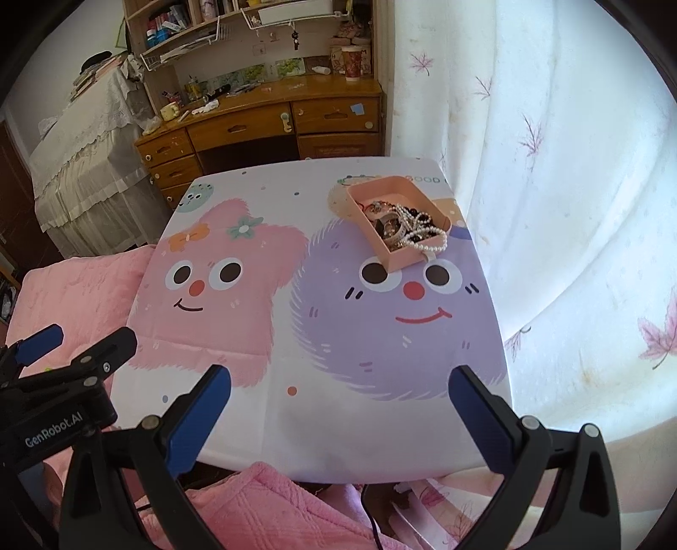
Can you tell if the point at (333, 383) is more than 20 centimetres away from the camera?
Yes
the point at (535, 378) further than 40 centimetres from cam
No
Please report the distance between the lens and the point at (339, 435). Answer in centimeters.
28.6
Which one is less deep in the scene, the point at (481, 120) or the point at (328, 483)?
point at (328, 483)
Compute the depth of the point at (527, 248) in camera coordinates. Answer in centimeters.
25.5
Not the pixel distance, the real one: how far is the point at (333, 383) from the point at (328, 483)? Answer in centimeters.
13.4
